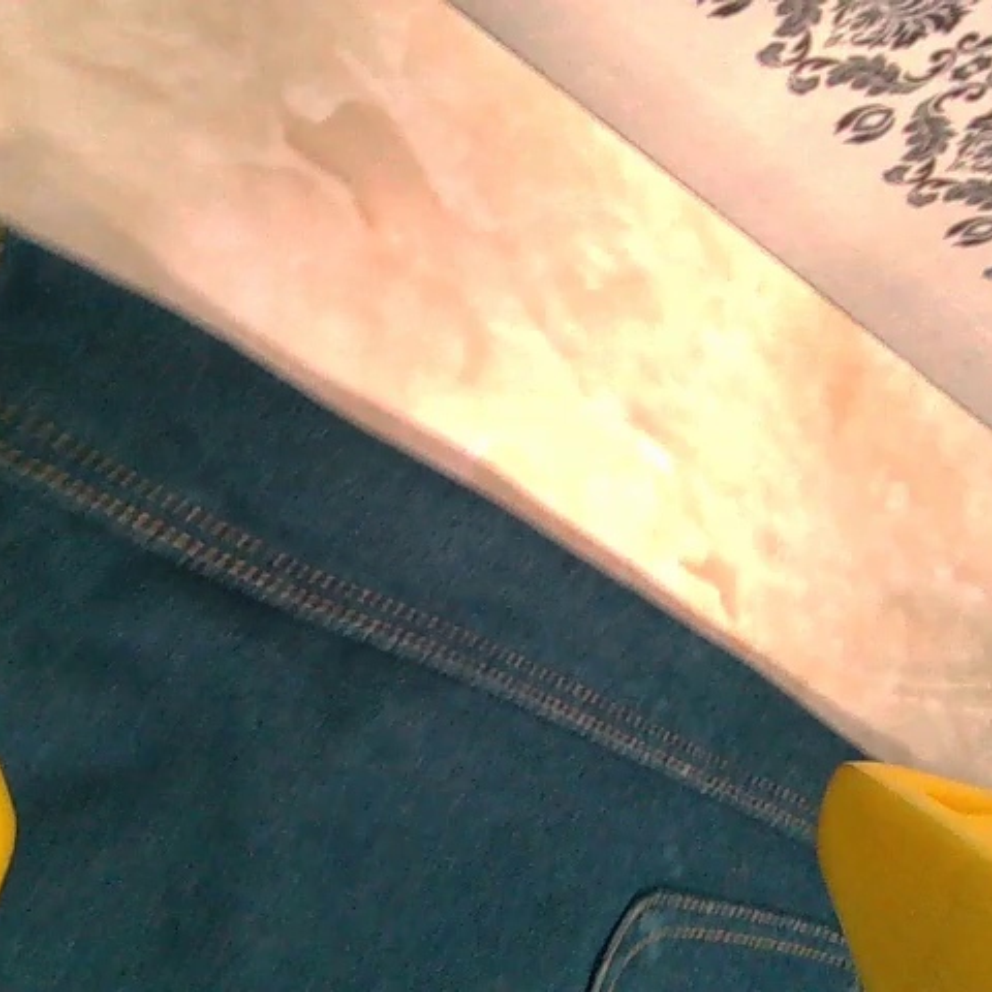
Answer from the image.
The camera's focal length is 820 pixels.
Check whether the denim sits less than 3.9 cm away from the jaw tips. Reply YES or NO.
Answer:
NO
